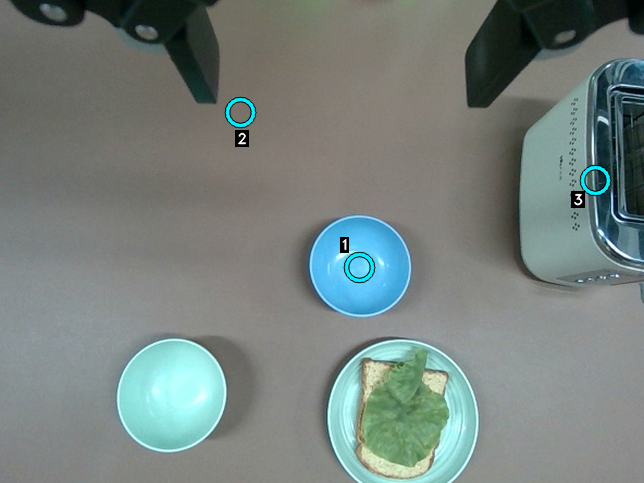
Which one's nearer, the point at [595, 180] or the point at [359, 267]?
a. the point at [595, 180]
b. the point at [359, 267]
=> a
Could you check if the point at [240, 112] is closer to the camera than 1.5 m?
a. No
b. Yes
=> b
